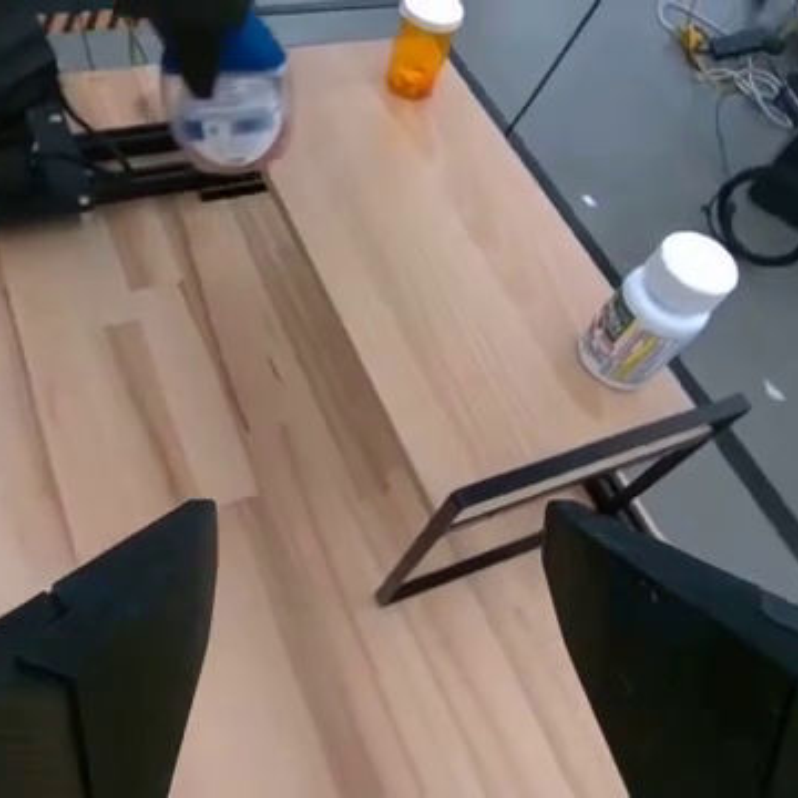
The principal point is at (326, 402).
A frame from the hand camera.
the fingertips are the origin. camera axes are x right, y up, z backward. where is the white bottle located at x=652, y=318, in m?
(0.173, 0.066, -0.289)
